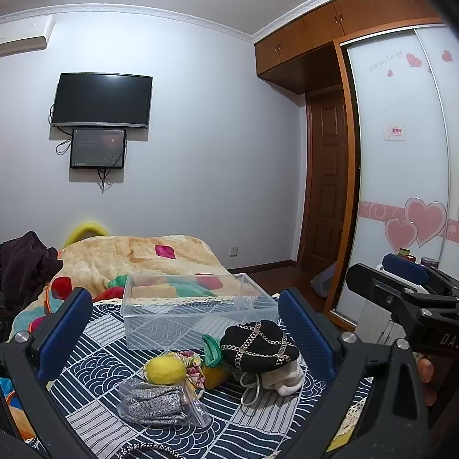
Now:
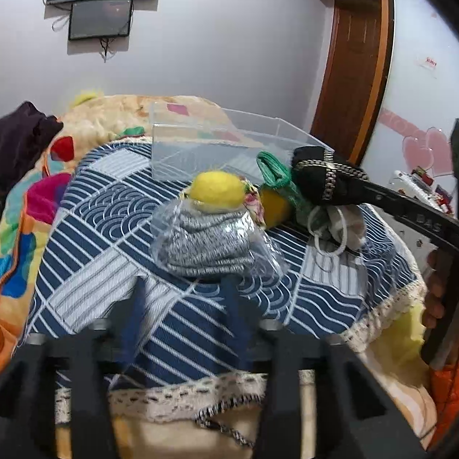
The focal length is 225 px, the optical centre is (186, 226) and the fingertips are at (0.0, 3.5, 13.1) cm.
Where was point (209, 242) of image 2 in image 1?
[154, 406]
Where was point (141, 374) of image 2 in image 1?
out of view
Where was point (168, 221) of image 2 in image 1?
[130, 390]
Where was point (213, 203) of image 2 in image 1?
[159, 381]
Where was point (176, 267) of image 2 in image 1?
[134, 418]
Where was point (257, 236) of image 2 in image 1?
[187, 402]
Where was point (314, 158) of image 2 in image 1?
[234, 343]
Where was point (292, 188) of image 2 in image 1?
[224, 363]
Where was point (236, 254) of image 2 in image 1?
[172, 413]
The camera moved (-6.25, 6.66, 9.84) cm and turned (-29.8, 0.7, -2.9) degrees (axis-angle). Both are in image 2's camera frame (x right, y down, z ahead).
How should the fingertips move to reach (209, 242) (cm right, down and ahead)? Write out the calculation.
In image 1: (154, 406)
Lens distortion: too large to triangulate
Depth by eye ≈ 16.1 cm
Right of the camera = (x − centre x) × depth ÷ focal length = (209 − 186) × 16.1 ÷ 225 = 1.6 cm
Down from the camera = (y − centre y) × depth ÷ focal length = (242 − 226) × 16.1 ÷ 225 = 1.1 cm
Offset = (right, down, depth) − fingertips = (1.6, 1.1, 16.1) − (0.0, 3.5, 13.1) = (1.6, -2.4, 3.0) cm
Between the fingers? no
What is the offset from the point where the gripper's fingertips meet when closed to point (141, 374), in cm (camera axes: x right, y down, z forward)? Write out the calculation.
In image 1: out of view, so can't triangulate
Depth by eye ≈ 11.3 cm
Right of the camera ≈ -2.7 cm
Down from the camera ≈ 9.0 cm
Offset = (right, down, depth) − fingertips = (-2.7, 9.0, 11.3) − (0.0, 3.5, 13.1) = (-2.7, 5.5, -1.8) cm
Between the fingers? no
